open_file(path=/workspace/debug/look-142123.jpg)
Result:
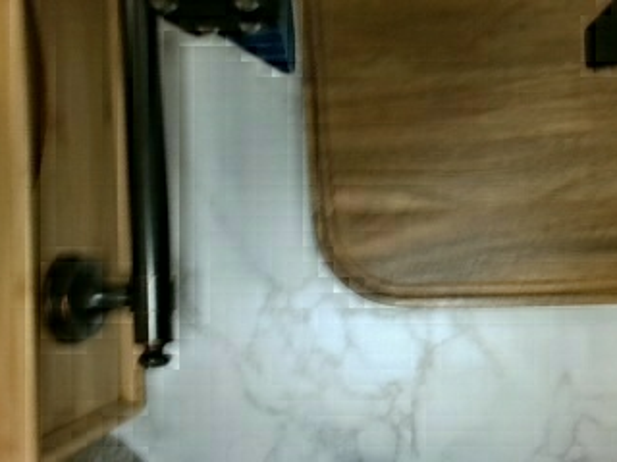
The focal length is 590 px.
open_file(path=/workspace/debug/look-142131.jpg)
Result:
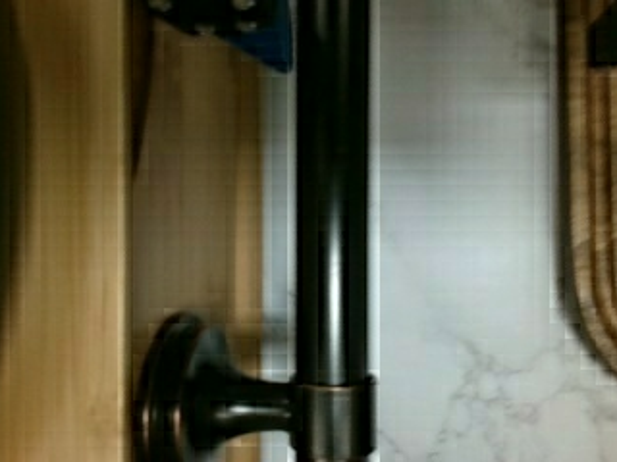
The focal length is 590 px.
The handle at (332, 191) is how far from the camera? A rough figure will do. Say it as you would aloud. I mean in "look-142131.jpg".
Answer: One hundred sixty-four millimetres
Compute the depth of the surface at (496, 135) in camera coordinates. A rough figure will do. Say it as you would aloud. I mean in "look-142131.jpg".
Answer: Two hundred forty-four millimetres
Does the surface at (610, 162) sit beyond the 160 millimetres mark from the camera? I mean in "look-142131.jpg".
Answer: Yep
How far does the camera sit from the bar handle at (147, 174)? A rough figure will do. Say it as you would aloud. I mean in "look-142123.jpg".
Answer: Three hundred twenty-two millimetres
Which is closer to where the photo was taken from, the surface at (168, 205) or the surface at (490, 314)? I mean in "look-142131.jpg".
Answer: The surface at (168, 205)
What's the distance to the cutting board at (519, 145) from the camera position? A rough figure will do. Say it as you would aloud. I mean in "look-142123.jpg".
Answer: Three hundred sixty-six millimetres
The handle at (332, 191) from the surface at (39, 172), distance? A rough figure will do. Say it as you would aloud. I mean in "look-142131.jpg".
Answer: Seventy-three millimetres
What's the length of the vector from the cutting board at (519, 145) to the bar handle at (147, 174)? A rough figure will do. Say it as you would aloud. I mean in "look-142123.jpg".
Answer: Two hundred twenty-three millimetres
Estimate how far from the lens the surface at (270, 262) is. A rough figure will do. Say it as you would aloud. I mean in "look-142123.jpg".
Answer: Four hundred three millimetres
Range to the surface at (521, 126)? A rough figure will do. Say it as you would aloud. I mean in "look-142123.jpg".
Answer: Three hundred sixty-six millimetres
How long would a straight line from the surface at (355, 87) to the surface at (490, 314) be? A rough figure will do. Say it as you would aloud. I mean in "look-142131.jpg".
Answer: One hundred twenty-five millimetres
